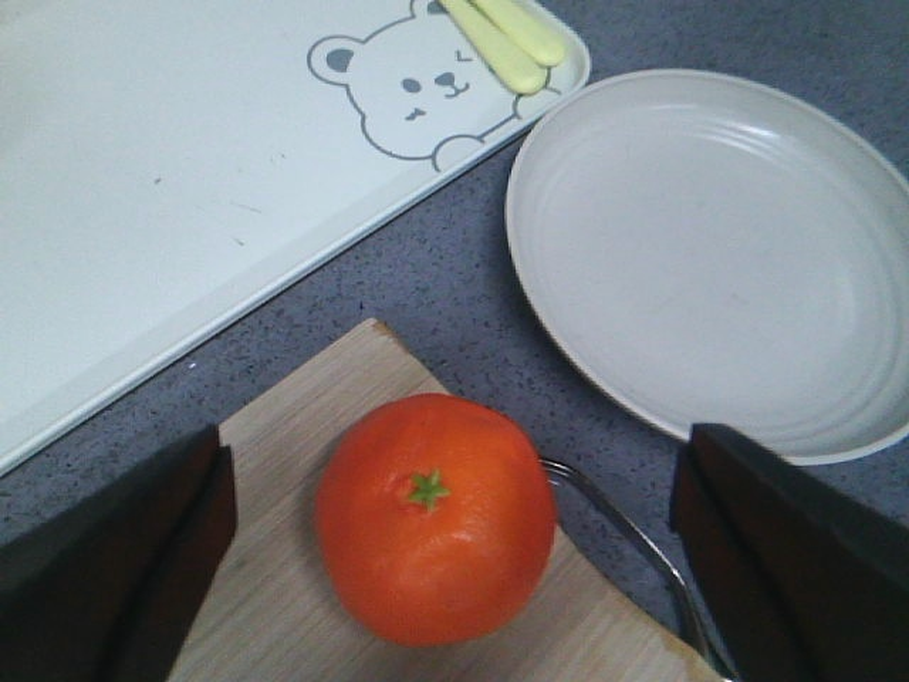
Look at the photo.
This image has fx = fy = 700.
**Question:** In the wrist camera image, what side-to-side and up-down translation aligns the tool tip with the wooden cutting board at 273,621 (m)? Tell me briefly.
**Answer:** About 0.054 m to the left and 0.092 m down.

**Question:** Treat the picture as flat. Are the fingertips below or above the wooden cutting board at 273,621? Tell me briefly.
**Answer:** The fingertips appear above the wooden cutting board at 273,621 in the picture.

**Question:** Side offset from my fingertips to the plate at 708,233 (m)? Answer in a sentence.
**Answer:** That's 0.120 m to the right.

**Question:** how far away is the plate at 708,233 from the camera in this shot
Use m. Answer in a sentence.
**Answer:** I'd say 0.325 m.

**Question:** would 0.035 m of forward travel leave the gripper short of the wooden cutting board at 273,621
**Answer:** yes

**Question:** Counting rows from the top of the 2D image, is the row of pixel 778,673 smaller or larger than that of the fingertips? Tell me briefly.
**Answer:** The row number is larger for pixel 778,673.

